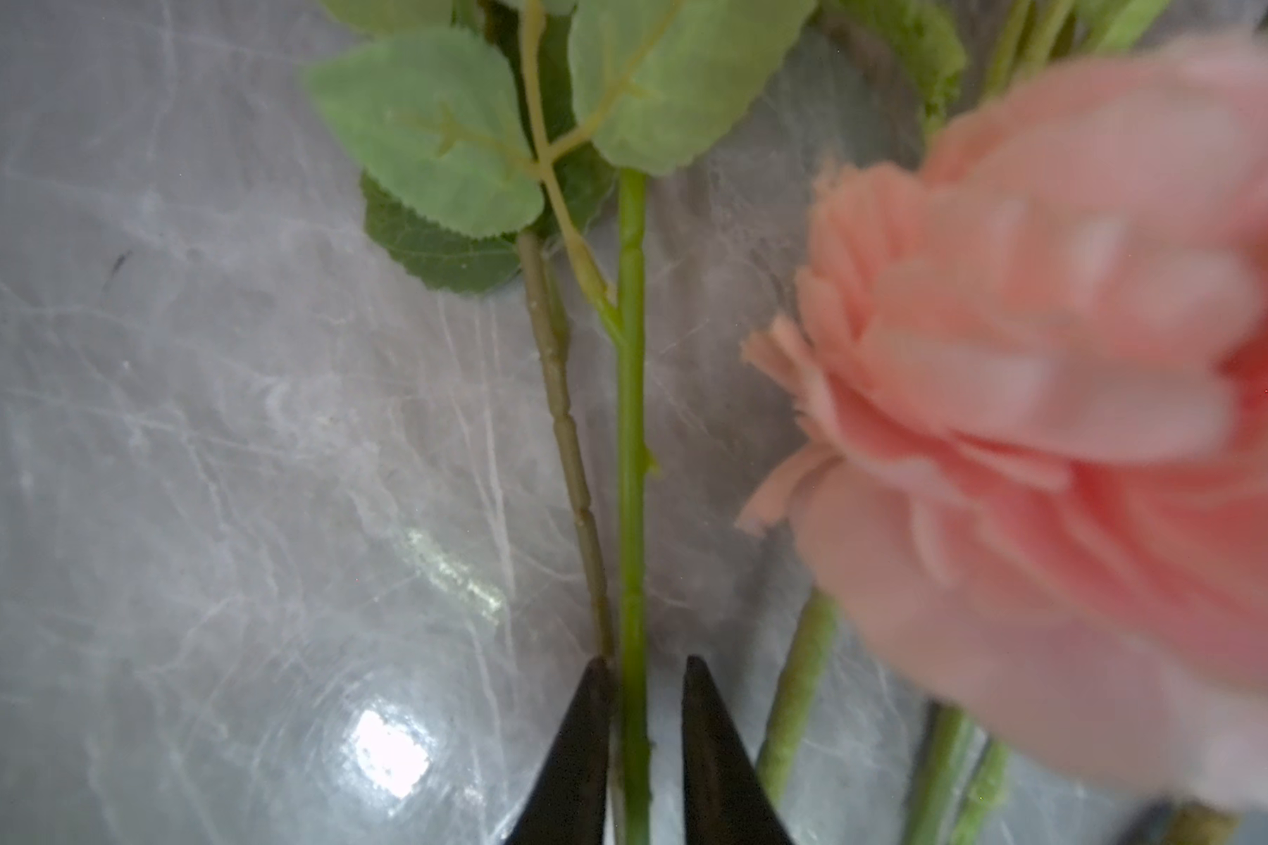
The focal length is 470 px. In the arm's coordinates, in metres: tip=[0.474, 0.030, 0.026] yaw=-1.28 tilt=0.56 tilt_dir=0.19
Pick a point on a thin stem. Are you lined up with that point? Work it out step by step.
Thin stem: at (788, 696)
Going straight down, the gripper lands at: (639, 663)
Gap right in the image ≈ 0.029 m
Gap up in the image ≈ -0.001 m
Image right, in the arm's axes = (cos(yaw), sin(yaw)) = (cos(-1.28), sin(-1.28)) = (0.287, -0.958)
Image up, in the arm's axes = (-sin(yaw), cos(yaw)) = (0.958, 0.287)
Move = gap right × image right + gap up × image up = 0.029 × (0.287, -0.958) + (-0.001) × (0.958, 0.287) = (0.007, -0.028) m
Goal = tip + move = (0.474, 0.030) + (0.007, -0.028) = (0.481, 0.002) m
Length of the move = √(0.007² + (-0.028)²) = 0.029 m
Lined up (within 0.02 m)? 0.029 ≥ 0.02, so no
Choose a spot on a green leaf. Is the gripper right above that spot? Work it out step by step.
Green leaf: at (418, 101)
Going straight down, the gripper lands at: (639, 663)
Gap right in the image ≈ -0.041 m
Gap up in the image ≈ 0.101 m
Image right, in the arm's axes = (cos(yaw), sin(yaw)) = (cos(-1.28), sin(-1.28)) = (0.287, -0.958)
Image up, in the arm's axes = (-sin(yaw), cos(yaw)) = (0.958, 0.287)
Move = gap right × image right + gap up × image up = -0.041 × (0.287, -0.958) + 0.101 × (0.958, 0.287) = (0.085, 0.068) m
Goal = tip + move = (0.474, 0.030) + (0.085, 0.068) = (0.559, 0.098) m
Length of the move = √(0.085² + 0.068²) = 0.109 m
Lined up (within 0.02 m)? 0.109 ≥ 0.02, so no
